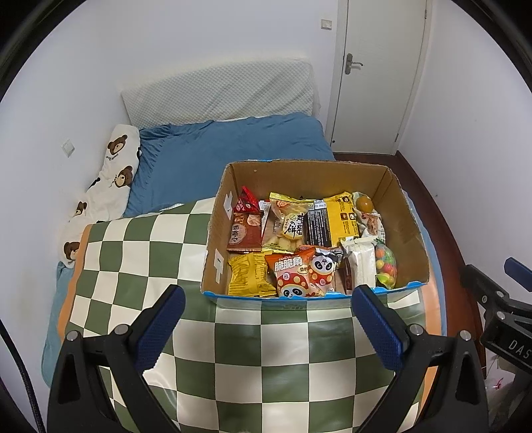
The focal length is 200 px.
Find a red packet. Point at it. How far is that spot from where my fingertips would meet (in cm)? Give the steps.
Where the fingertips would meet: pixel (265, 277), depth ≈ 13.1 cm
Red packet: pixel (246, 205), depth ≈ 38.6 cm
Forward = object depth - fingertip depth = 38.6 - 13.1 = 25.5 cm
Right of the fingertips ≈ -3.6 cm
Down from the fingertips ≈ -7.1 cm
Straight-line distance = sqrt(forward^2 + right^2 + down^2) = sqrt(25.5^2 + (-3.6)^2 + (-7.1)^2) = 26.7 cm
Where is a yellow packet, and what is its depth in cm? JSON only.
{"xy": [248, 278], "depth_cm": 31.6}
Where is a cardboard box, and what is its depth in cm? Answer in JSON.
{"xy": [309, 179], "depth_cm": 38.8}
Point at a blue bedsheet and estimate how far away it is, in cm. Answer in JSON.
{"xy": [183, 161], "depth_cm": 110.1}
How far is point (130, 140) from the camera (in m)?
1.061
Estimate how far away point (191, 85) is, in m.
1.159
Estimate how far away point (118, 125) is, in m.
1.063
